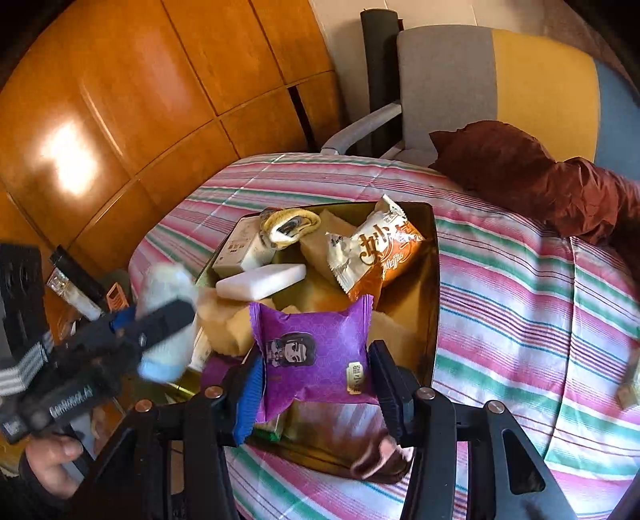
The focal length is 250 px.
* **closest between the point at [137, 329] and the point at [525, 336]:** The point at [137, 329].
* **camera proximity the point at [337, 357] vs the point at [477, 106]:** The point at [337, 357].
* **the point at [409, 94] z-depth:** 67.0 cm.
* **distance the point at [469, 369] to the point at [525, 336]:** 7.5 cm.
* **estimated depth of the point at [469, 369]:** 17.9 cm.
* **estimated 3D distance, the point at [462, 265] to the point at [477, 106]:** 72.0 cm.
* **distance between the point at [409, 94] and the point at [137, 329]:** 101.0 cm.
